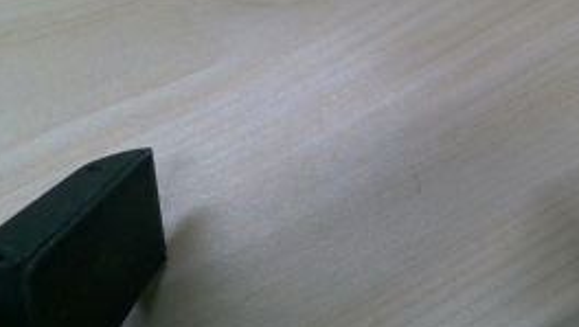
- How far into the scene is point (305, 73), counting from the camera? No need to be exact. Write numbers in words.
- One hundred fifty-five millimetres.
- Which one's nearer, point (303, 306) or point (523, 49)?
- Point (303, 306).
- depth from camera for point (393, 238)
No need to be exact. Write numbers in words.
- One hundred thirty millimetres.
